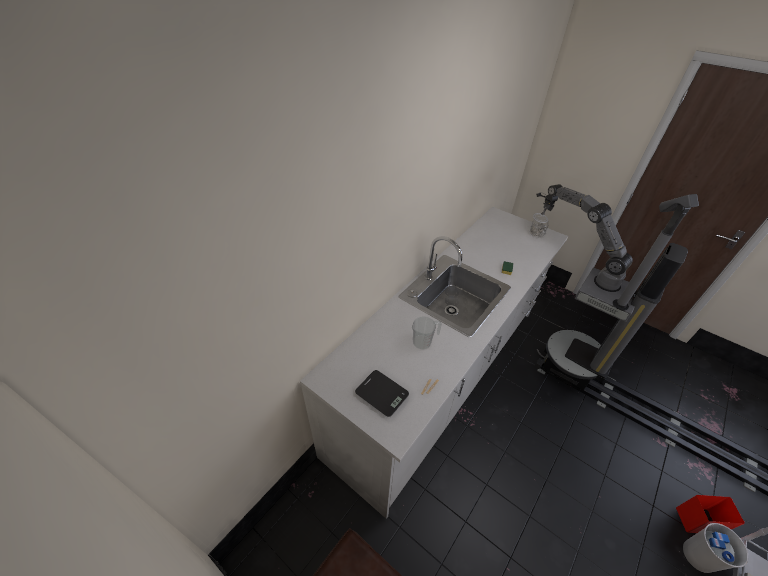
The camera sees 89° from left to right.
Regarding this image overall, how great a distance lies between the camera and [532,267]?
2.611 m

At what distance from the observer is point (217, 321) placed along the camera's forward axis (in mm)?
1323

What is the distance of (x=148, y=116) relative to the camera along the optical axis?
0.875 m

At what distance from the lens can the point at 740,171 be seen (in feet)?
8.293

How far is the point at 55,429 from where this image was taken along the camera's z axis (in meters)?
0.995

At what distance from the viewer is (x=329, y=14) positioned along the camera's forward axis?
1.131 meters

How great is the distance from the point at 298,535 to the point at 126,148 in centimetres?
221.7

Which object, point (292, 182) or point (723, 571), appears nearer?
point (292, 182)

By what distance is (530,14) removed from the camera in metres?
2.161

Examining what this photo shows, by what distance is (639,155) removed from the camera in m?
2.826

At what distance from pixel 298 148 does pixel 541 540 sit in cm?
246.6

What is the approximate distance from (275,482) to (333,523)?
42.3 cm

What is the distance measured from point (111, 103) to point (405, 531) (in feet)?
7.954

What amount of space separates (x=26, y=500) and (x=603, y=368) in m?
3.029

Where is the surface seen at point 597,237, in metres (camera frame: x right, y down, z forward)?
(1.833, -0.434, 3.339)

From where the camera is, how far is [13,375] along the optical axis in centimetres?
89.3

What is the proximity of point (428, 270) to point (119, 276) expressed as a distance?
5.713 feet

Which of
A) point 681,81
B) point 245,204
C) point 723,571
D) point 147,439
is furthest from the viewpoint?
point 681,81

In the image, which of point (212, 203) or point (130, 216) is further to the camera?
point (212, 203)

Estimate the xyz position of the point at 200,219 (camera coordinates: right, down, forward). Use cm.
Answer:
(-51.7, -19.3, 109.6)

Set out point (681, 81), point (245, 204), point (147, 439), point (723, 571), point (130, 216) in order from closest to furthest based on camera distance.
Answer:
1. point (130, 216)
2. point (245, 204)
3. point (147, 439)
4. point (723, 571)
5. point (681, 81)

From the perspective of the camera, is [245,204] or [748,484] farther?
[748,484]

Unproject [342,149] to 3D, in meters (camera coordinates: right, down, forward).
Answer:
(-0.153, -0.511, 1.434)
